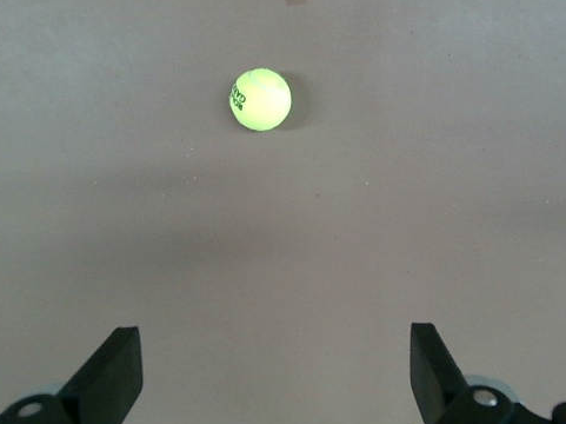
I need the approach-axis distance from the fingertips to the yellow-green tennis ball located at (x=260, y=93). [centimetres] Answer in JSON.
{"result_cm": 33}
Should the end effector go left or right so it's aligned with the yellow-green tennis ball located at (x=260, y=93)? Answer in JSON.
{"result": "left"}
